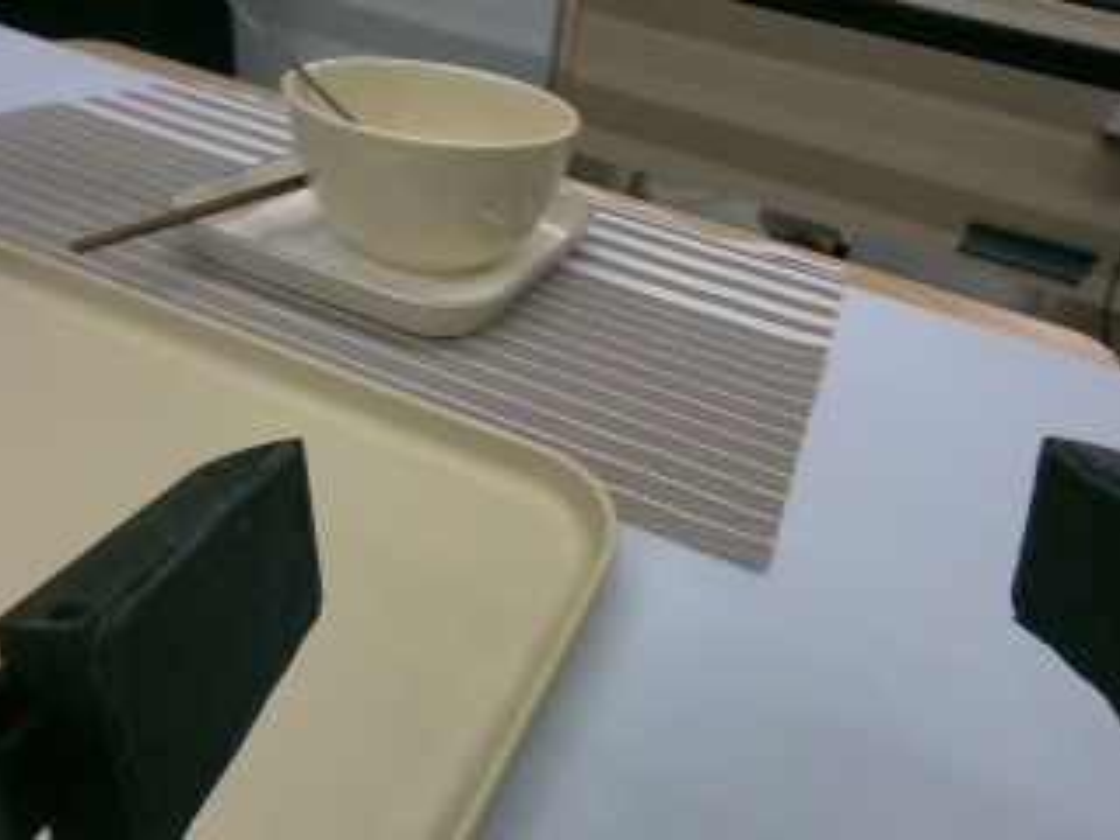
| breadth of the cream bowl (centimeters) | 10.2 |
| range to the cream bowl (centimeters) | 27.9 |
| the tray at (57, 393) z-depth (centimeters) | 22.6 |
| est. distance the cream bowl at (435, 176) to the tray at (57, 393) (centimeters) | 14.1 |
